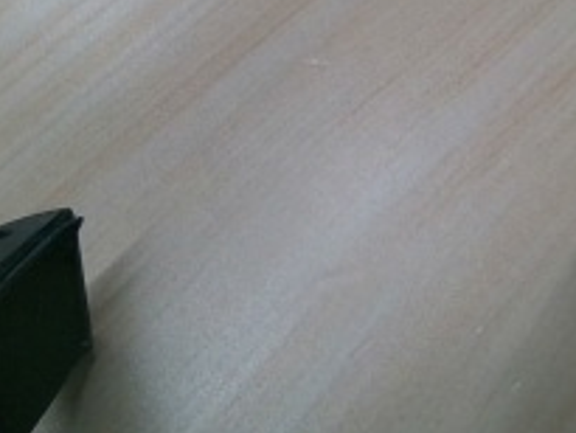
**Which sits further from the lens, pixel (32, 240) or pixel (110, 161)?**
Pixel (110, 161).

**From where this photo was taken, how far away is pixel (139, 251)?**
Roughly 107 mm.

**Say the depth of pixel (265, 358).**
Roughly 99 mm.

**Could you work out the distance between pixel (139, 251) and pixel (32, 240)?**
Roughly 32 mm.

**What is the depth value of pixel (372, 341)?**
Roughly 99 mm.

**From the camera, how far is pixel (318, 127)?**
Roughly 116 mm.

